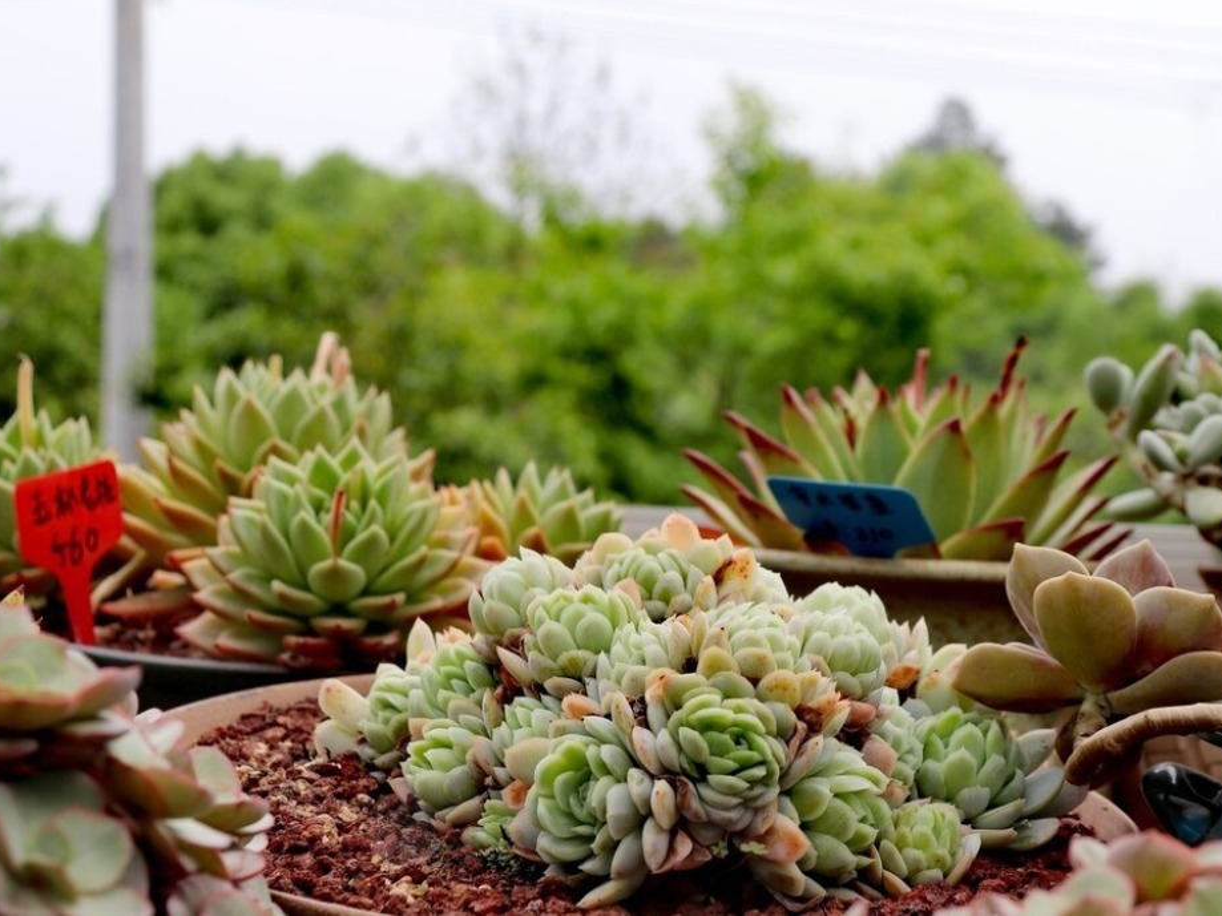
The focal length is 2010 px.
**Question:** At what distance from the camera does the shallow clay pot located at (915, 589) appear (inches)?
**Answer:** Close to 27.2 inches.

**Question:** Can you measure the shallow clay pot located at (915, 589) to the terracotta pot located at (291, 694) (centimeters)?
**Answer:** About 21.2 centimeters, straight-line.

